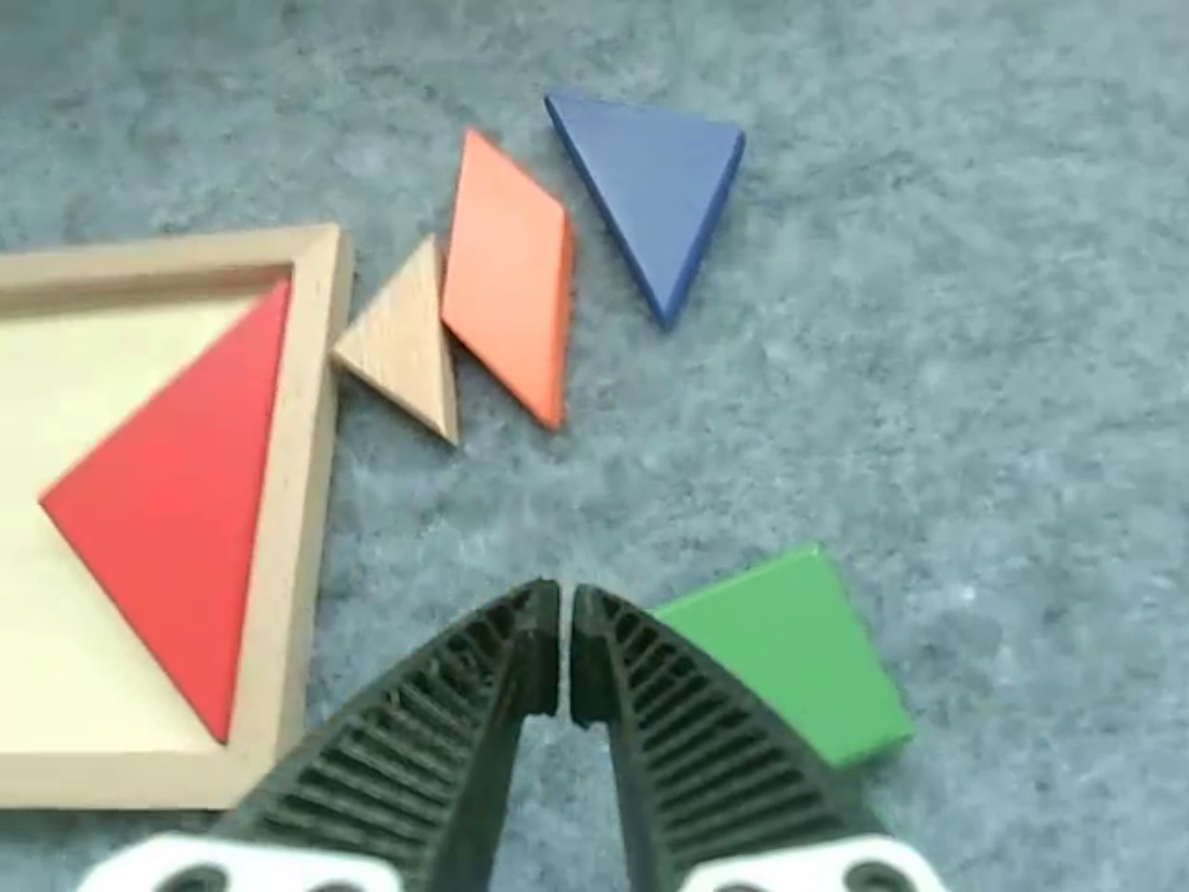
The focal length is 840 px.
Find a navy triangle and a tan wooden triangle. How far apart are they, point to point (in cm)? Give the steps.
Navy triangle: pixel (658, 168), depth ≈ 19.0 cm
Tan wooden triangle: pixel (394, 348), depth ≈ 18.5 cm
Offset in the image plane ≈ 7.2 cm
Depth offset = 19.0 - 18.5 = 0.5 cm
Distance = sqrt(offset in the image plane^2 + depth offset^2) = sqrt(7.2^2 + 0.5^2) = 7.2 cm
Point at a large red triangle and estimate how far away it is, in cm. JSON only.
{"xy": [158, 510], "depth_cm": 17.7}
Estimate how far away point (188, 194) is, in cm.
22.4
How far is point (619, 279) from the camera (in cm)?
19.3
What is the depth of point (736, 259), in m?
0.191
